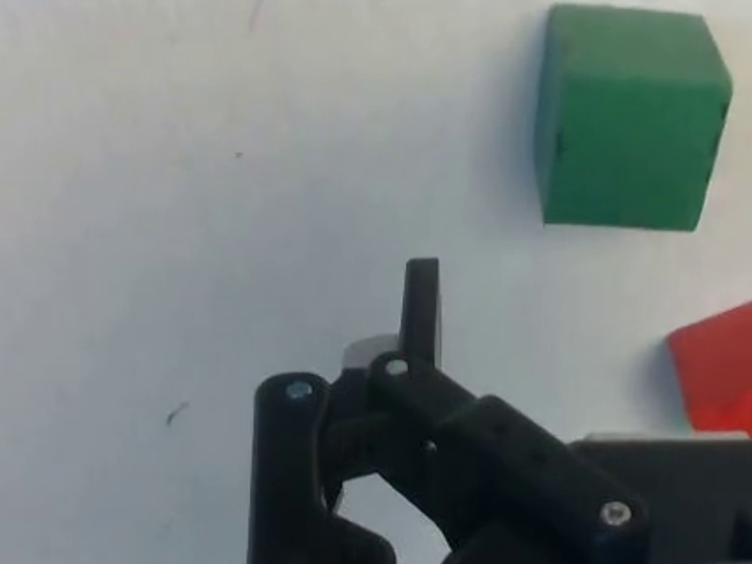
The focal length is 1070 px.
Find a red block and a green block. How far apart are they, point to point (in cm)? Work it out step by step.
Red block: at (747, 362), depth ~ 39.4 cm
Green block: at (637, 87), depth ~ 30.2 cm
Offset in the image plane ~ 8.9 cm
Depth offset = 39.4 - 30.2 = 9.2 cm
Total distance = sqrt(offset in the image plane**2 + depth offset**2) = sqrt(8.9**2 + 9.2**2) = 12.8 cm
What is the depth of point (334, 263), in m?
0.398
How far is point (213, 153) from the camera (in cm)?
36.7
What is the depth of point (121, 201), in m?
0.378
